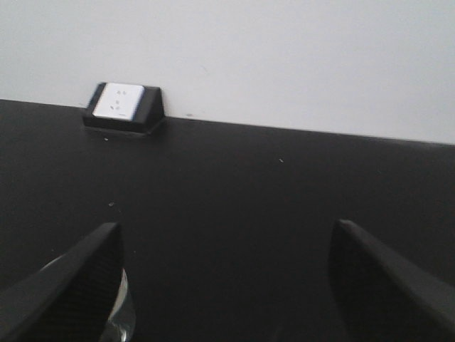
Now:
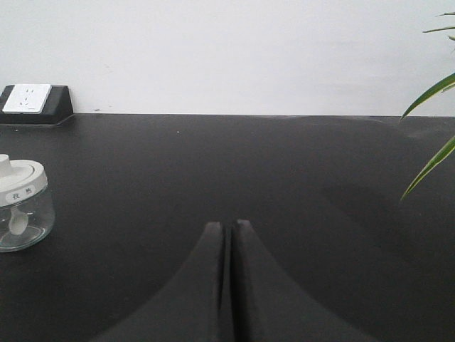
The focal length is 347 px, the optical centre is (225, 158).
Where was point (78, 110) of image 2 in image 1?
[169, 112]
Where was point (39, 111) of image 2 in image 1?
[130, 118]
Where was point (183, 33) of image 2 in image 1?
[299, 31]
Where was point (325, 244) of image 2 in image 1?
out of view
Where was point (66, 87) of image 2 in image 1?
[159, 89]
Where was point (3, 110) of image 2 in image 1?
[94, 113]
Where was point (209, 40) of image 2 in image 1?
[333, 41]
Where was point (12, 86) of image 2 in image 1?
[103, 84]
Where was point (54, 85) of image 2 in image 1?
[146, 87]
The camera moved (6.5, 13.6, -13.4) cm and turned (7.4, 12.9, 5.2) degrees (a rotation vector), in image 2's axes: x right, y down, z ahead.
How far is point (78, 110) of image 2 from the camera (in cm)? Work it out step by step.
Match in image 1: (169, 112)
Lens distortion: small
Corrected for the turn = (169, 112) rotated by (-7.4, -12.9, -5.2) degrees = (83, 165)
Parallax in y = 165 - 110 = 55 px
Pixels from centre = 165 - 158 = 7 px
Depth = (focal length × move down - pixels from centre × move ahead) / parallax = (347 × 13.6 - 7 × (-13.4)) / 55 = (4719.2 - (-93.8)) / 55 = 4813 / 55 = 87.5 cm
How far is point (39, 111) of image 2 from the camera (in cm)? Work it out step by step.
Match in image 1: (130, 118)
Lens distortion: small
Corrected for the turn = (130, 118) rotated by (-7.4, -12.9, -5.2) degrees = (38, 175)
Parallax in y = 175 - 111 = 64 px
Pixels from centre = 175 - 158 = 17 px
Depth = (focal length × move down - pixels from centre × move ahead) / parallax = (347 × 13.6 - 17 × (-13.4)) / 64 = (4719.2 - (-227.8)) / 64 = 4947 / 64 = 77.3 cm
